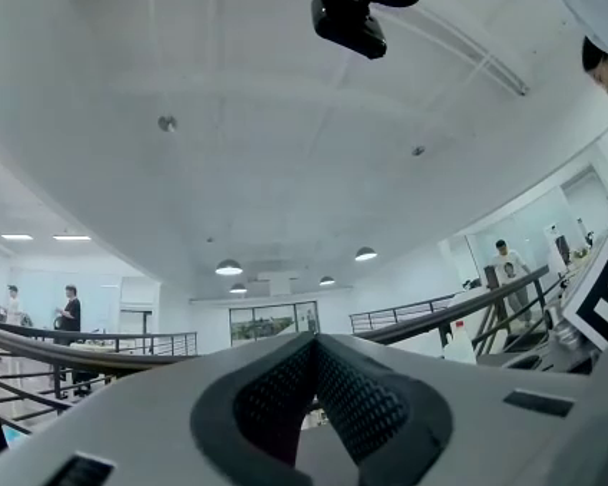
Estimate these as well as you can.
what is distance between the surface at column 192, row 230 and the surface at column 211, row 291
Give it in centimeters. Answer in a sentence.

Taking depth into account, the surface at column 192, row 230 and the surface at column 211, row 291 are 260.5cm apart.

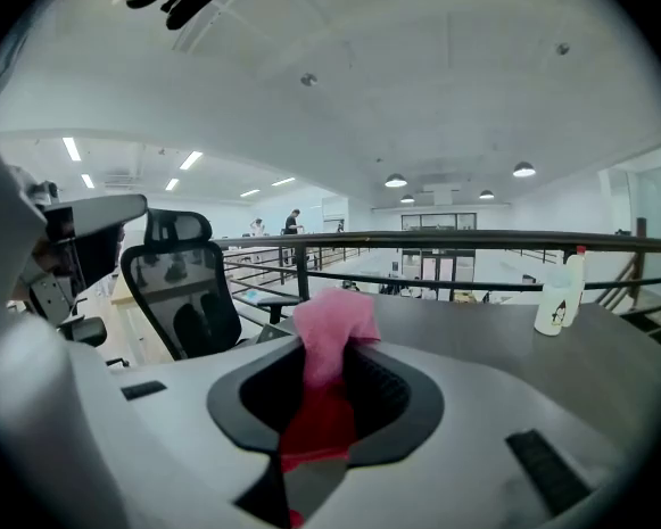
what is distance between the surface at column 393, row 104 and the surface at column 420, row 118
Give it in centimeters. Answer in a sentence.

Taking depth into account, the surface at column 393, row 104 and the surface at column 420, row 118 are 73.7cm apart.

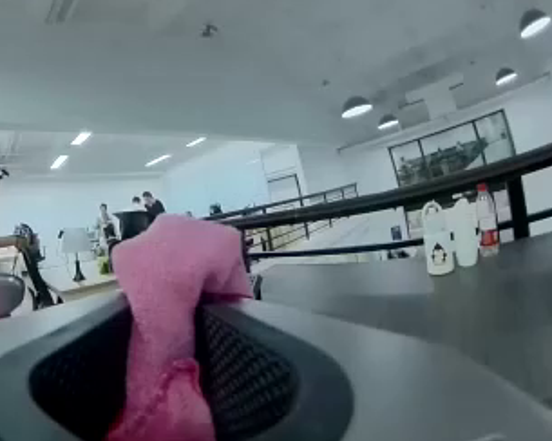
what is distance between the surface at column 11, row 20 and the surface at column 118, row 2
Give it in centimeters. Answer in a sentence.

Taking depth into account, the surface at column 11, row 20 and the surface at column 118, row 2 are 120.7cm apart.

